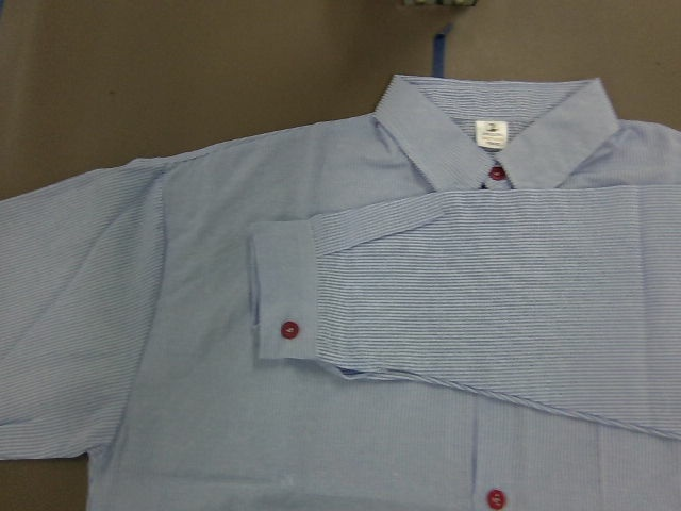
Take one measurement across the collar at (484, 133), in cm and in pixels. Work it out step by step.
True span ~ 17.4 cm
Edges: (389, 132), (610, 136)
Apparent span = sqrt((610 - 389)**2 + (136 - 132)**2) = 221 px
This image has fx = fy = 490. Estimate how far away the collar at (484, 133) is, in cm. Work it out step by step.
Depth = focal length * true span / apparent span = 490 * 17.4 / 221 = 38.6 cm
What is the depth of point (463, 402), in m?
0.348
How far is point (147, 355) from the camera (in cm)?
36.4
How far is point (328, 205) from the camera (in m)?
0.388
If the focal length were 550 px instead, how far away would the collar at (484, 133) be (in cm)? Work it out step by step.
Depth = focal length * true span / apparent span = 550 * 17.4 / 221 = 43.3 cm
